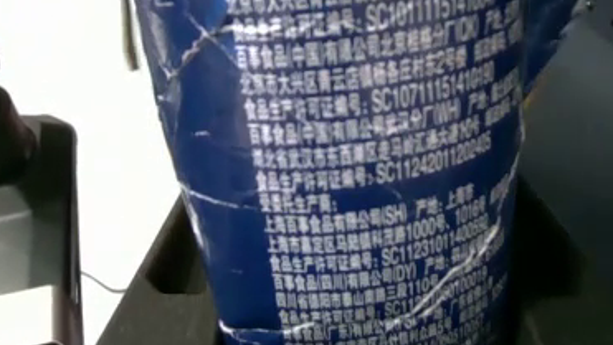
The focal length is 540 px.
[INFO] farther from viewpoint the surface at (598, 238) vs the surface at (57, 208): The surface at (57, 208)
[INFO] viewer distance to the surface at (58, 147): 49.5 centimeters
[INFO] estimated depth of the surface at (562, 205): 29.3 centimeters
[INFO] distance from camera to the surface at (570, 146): 31.6 centimeters
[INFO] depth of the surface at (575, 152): 31.2 centimeters
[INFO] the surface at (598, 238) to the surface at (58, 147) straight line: 43.7 centimeters
